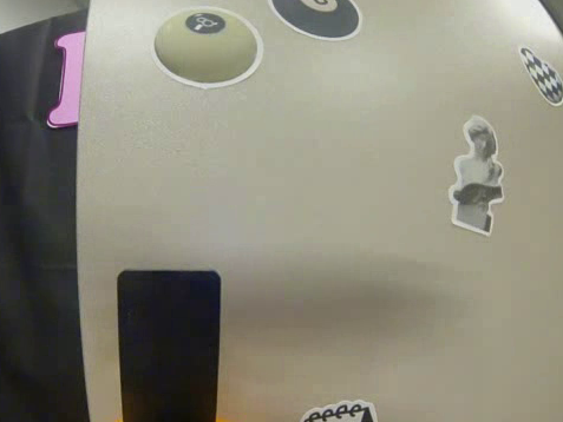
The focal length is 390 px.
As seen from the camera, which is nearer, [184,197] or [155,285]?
[155,285]

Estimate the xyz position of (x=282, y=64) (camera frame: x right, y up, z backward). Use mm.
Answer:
(5, 78, -166)

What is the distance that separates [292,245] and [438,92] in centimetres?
13.1

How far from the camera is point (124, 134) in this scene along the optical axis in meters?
0.146

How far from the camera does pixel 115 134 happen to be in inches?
5.70

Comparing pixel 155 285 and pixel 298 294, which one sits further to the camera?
pixel 298 294

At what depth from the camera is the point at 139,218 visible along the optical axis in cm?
14.2

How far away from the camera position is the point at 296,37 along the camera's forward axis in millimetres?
170

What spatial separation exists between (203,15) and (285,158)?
9.2 centimetres

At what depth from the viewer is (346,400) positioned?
156 millimetres

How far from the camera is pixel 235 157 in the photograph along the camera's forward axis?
0.155 meters

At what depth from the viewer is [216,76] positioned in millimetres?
158

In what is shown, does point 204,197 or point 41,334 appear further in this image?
point 41,334

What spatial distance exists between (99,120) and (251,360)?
0.441ft

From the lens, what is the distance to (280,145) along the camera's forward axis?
6.28 inches

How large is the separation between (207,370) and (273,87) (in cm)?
13.5

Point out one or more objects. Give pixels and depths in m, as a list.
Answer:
- door (360,239): 0.163 m
- handle (170,370): 0.103 m

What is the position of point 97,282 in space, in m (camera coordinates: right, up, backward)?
(-0.073, -0.032, -0.134)
